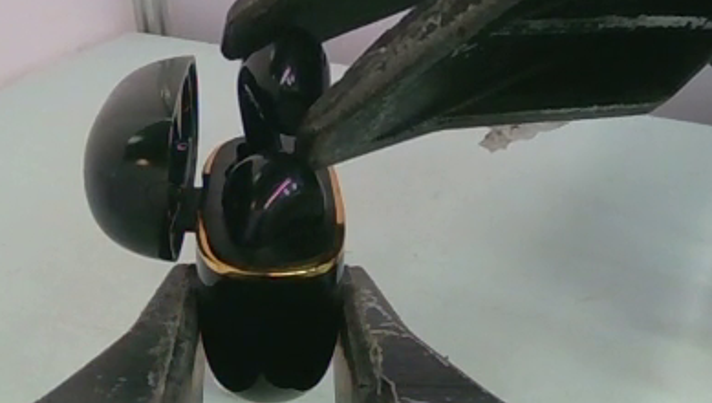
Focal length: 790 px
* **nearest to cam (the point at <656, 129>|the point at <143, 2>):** the point at <656, 129>
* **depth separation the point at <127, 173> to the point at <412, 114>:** 22 millimeters
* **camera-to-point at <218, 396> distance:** 415 millimeters
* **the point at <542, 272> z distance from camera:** 509 millimeters
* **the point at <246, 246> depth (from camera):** 112 millimeters
